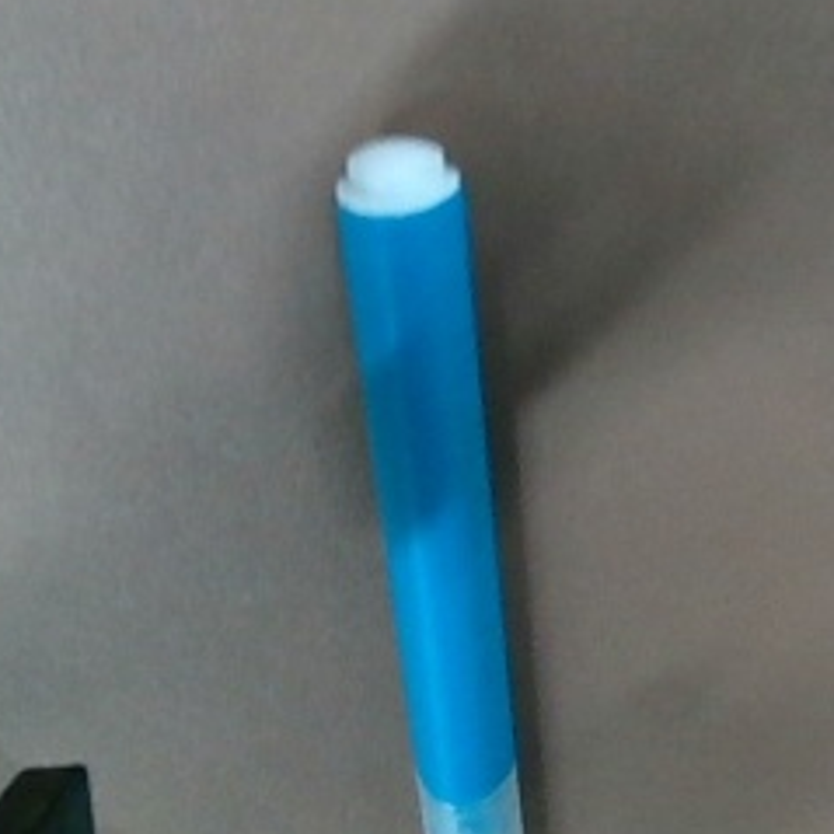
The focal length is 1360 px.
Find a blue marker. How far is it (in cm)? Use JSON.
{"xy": [403, 207], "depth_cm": 16.1}
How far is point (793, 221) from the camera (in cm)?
17.7
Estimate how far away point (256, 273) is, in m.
0.179
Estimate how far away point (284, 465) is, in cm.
19.1
